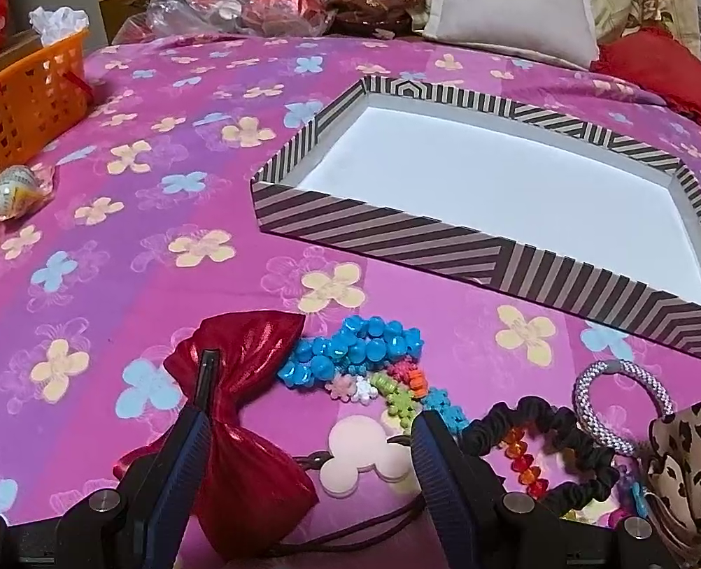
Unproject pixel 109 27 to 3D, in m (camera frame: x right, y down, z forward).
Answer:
(-0.765, -0.879, 1.081)

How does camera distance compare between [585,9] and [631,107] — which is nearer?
[631,107]

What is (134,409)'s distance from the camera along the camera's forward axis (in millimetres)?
176

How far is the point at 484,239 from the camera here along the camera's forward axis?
21.1 centimetres

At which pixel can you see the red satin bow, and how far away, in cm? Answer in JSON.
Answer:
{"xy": [229, 421], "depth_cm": 16.3}

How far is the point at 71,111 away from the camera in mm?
429

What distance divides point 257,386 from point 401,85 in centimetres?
33.0

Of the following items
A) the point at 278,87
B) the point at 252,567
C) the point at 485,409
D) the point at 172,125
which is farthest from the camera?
the point at 278,87

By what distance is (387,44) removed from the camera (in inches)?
25.18

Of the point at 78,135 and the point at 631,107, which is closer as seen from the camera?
the point at 78,135

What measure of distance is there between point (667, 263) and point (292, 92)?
1.357 ft

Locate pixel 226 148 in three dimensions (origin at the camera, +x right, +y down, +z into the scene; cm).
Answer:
(-10.7, -12.1, 35.5)

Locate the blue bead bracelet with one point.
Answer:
(352, 352)

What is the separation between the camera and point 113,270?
245 millimetres

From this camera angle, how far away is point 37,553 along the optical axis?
5.4 cm

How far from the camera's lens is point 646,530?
0.202ft

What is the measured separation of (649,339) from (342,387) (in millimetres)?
183

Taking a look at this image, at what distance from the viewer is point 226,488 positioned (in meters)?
0.137

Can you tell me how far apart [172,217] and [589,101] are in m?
0.550
